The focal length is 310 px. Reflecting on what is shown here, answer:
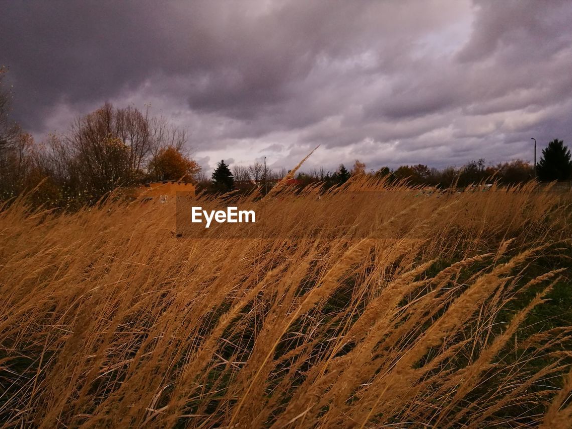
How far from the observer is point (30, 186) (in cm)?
1292

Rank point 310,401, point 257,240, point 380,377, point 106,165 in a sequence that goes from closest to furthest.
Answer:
point 310,401 < point 380,377 < point 257,240 < point 106,165

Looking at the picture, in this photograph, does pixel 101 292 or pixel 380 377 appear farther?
pixel 101 292

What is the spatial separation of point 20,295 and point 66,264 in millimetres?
432

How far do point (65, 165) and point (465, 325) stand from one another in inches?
1176

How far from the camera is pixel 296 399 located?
3.50ft

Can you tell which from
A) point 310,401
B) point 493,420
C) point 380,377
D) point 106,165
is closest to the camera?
point 310,401

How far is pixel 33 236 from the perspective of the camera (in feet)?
8.64

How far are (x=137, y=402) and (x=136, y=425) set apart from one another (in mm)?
81

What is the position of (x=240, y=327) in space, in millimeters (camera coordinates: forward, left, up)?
(1784, 262, -645)

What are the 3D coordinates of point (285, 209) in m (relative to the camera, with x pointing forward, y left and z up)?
(3.73, 0.01, 0.06)

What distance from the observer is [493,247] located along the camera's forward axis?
4.14m

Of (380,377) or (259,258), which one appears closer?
(380,377)

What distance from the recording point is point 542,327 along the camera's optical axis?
2555 mm

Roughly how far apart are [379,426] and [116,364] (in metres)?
1.19

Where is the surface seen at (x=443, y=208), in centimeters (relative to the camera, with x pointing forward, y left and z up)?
(162, -79, 3)

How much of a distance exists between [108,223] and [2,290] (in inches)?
53.5

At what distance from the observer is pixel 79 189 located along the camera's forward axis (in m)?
13.8

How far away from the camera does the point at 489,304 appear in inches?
88.7

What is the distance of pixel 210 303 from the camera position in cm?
119

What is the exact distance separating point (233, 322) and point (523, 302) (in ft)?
8.53

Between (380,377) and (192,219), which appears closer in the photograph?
(380,377)

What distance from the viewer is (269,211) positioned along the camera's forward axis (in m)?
3.62
